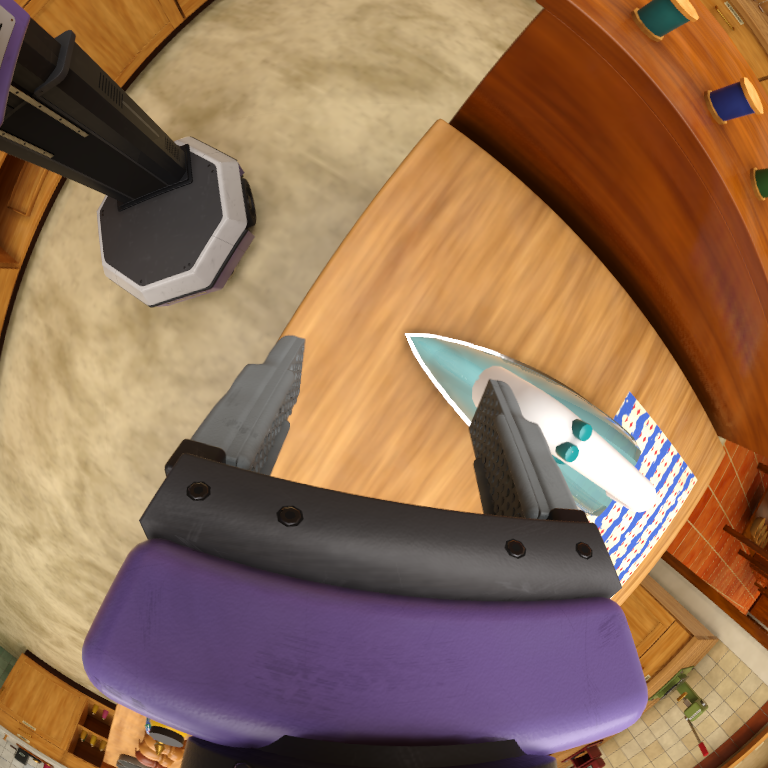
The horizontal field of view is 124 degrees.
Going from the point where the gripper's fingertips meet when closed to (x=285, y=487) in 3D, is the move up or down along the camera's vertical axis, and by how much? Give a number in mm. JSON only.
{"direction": "down", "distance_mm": 19}

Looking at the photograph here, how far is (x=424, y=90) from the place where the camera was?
100.7 centimetres

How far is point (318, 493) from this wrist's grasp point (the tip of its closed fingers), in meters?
0.093

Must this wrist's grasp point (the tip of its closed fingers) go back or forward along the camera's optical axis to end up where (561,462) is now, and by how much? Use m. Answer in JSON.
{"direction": "forward", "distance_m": 0.122}

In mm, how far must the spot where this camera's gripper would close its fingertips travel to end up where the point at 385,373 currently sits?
166

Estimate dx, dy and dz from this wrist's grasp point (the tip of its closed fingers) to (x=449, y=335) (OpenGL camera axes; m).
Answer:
(0.056, 0.045, -0.167)

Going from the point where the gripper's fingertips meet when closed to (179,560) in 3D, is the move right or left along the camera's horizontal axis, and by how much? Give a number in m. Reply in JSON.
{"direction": "left", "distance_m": 0.035}

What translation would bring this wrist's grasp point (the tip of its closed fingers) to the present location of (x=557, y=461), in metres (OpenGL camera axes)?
(0.144, -0.065, -0.121)

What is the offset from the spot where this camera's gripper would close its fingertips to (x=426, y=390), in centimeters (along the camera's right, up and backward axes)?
(3.6, -0.5, -17.6)

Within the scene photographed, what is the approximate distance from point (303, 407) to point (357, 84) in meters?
1.286

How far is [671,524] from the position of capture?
0.465 m

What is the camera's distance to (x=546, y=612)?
0.049 meters

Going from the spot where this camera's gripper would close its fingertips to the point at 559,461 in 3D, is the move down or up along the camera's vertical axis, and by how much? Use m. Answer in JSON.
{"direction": "down", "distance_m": 0.065}

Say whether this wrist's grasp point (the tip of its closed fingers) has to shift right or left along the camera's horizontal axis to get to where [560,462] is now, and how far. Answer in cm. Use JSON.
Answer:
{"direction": "right", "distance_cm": 14.8}

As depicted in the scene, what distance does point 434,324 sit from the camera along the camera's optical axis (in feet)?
1.038

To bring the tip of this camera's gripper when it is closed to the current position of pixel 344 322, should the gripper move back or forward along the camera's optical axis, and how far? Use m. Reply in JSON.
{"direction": "forward", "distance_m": 0.150}

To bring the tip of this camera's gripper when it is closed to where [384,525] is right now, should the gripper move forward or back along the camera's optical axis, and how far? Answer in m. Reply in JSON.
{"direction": "back", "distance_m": 0.092}

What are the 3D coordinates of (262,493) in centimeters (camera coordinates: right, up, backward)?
(-2.2, -2.0, -6.1)
